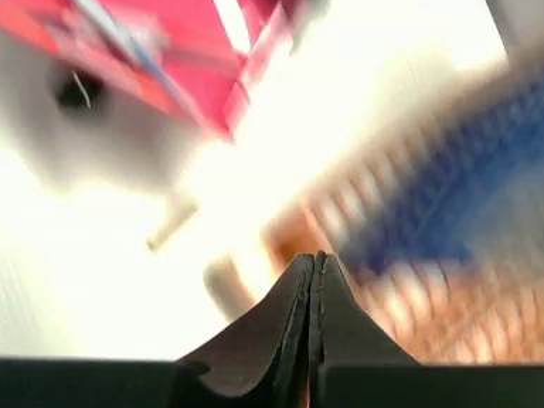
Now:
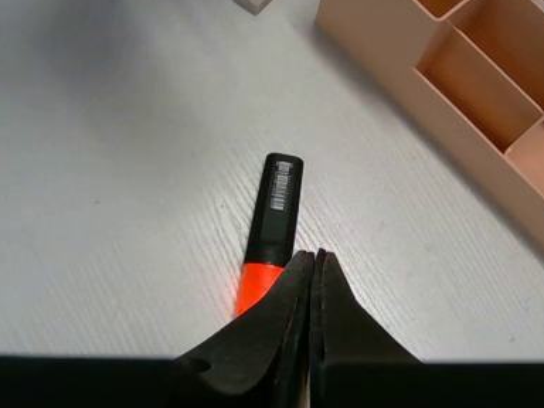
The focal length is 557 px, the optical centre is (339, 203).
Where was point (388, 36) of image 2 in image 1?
hidden
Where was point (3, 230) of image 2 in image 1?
out of view
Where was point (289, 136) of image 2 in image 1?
hidden
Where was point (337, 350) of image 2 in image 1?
on the gripper
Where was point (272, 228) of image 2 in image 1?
out of view
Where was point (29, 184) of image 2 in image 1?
out of view
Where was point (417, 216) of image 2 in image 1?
out of view
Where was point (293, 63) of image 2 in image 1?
[186, 298]
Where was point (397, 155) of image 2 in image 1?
hidden
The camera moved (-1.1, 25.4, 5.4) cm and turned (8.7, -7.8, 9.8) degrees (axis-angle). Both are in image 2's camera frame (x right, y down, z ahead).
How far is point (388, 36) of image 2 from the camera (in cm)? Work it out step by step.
Match in image 1: hidden, so can't triangulate
Depth ~ 34.8 cm
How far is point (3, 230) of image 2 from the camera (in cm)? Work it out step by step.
Match in image 1: out of view, so can't triangulate
Depth ~ 30.9 cm
